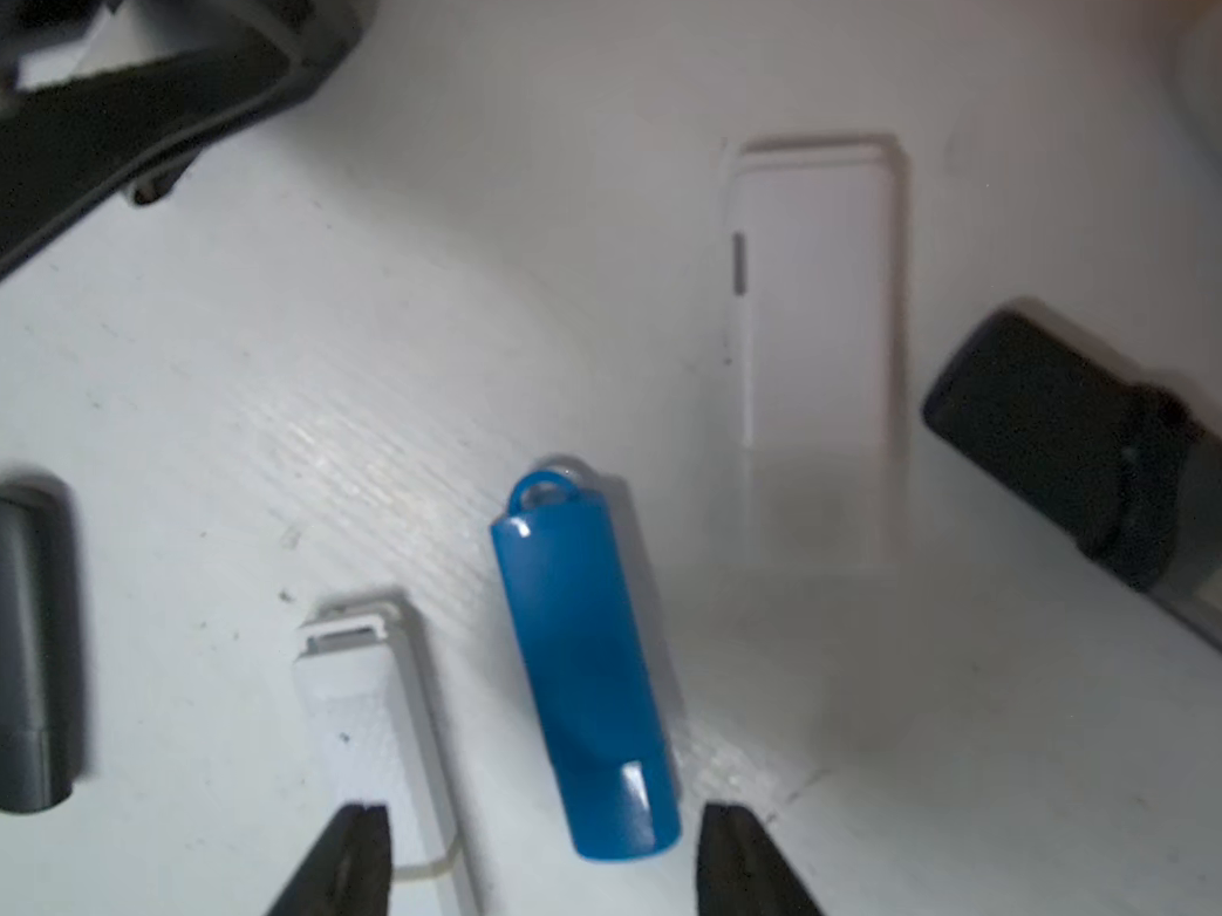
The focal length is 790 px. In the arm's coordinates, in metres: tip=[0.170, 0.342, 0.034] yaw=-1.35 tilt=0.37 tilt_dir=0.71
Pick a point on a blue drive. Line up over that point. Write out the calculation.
Blue drive: pixel (564, 587)
Where the gripper would land: (548, 753)
Offset right in the image ≈ 0.002 m
Offset up in the image ≈ 0.024 m
Image right, in the arm's axes = (cos(yaw), sin(yaw)) = (cos(-1.35), sin(-1.35)) = (0.219, -0.976)
Image up, in the arm's axes = (-sin(yaw), cos(yaw)) = (0.976, 0.219)
Move = offset right · image right + offset up · image up = 0.002 · (0.219, -0.976) + 0.024 · (0.976, 0.219) = (0.024, 0.003) m
Goal = tip + move = (0.170, 0.342) + (0.024, 0.003) = (0.194, 0.345) m
Distance to move = √(0.024² + 0.003²) = 0.024 m
Lined up before the move (within 0.02 m)? 0.024 ≥ 0.02, so no
